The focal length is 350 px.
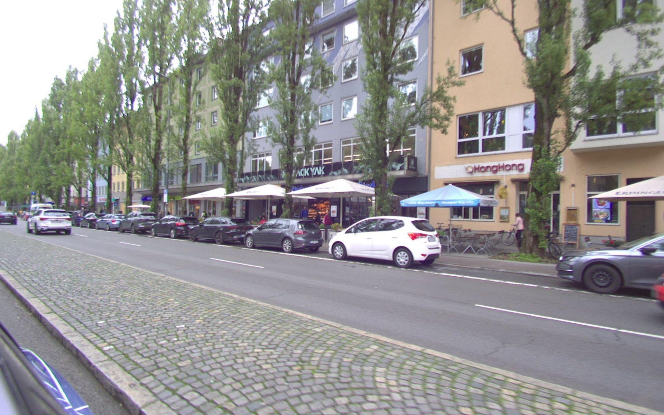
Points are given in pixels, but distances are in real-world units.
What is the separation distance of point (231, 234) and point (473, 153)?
1433 cm

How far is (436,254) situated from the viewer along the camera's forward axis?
35.4 ft

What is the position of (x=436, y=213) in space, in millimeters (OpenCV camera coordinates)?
(6794, 422, 21373)

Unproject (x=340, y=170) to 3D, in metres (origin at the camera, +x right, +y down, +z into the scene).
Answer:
(0.99, -2.52, 24.76)

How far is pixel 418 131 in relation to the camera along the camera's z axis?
22.4 metres

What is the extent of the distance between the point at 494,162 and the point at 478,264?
32.5 feet

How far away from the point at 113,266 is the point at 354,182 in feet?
47.8

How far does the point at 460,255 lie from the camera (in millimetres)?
13654

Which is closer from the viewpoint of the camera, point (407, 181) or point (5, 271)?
point (5, 271)

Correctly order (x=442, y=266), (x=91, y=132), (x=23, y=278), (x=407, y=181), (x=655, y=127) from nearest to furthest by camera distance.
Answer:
(x=23, y=278), (x=442, y=266), (x=655, y=127), (x=407, y=181), (x=91, y=132)

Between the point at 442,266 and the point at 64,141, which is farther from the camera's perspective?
the point at 64,141

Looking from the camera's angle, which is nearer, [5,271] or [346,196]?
[5,271]

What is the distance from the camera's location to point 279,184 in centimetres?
3082

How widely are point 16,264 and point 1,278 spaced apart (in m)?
1.83

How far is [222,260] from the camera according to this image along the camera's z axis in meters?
11.1

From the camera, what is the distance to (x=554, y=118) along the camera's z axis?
12840 millimetres

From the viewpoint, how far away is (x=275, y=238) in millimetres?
14793

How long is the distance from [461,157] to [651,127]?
822 cm

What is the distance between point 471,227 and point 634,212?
24.7 ft

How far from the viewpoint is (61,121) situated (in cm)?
6328

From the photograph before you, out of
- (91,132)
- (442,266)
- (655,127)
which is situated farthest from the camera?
(91,132)

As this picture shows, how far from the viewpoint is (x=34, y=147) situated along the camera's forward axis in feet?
237

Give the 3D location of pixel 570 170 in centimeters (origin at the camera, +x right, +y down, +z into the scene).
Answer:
(1191, -171, 1684)
